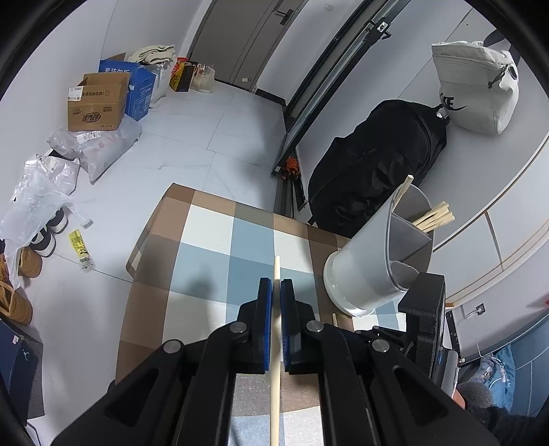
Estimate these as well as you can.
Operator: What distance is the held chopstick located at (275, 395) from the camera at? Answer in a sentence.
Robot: The depth of the held chopstick located at (275, 395) is 9 cm.
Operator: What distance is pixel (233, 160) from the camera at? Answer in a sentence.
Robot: The depth of pixel (233, 160) is 103 cm.
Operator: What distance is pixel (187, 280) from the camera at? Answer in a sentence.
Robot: The depth of pixel (187, 280) is 20 cm.
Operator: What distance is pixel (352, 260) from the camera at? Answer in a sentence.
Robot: The depth of pixel (352, 260) is 24 cm.
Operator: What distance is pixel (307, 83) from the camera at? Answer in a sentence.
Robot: The depth of pixel (307, 83) is 158 cm.
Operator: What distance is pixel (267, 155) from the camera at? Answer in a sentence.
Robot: The depth of pixel (267, 155) is 122 cm.
